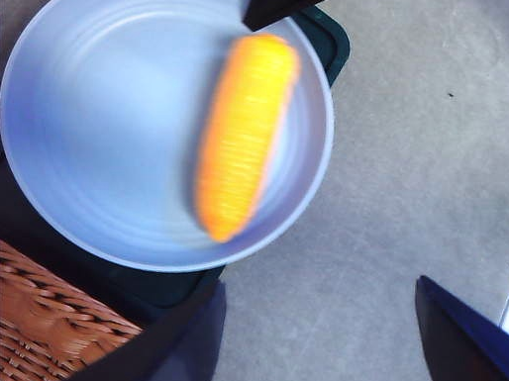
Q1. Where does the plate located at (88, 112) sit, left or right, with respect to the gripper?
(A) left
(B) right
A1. A

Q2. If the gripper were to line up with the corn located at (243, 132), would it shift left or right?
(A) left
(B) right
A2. A

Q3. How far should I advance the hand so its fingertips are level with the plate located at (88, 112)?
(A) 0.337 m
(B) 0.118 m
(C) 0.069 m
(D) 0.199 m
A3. D

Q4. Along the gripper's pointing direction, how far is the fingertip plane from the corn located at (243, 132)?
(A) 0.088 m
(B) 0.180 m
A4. B

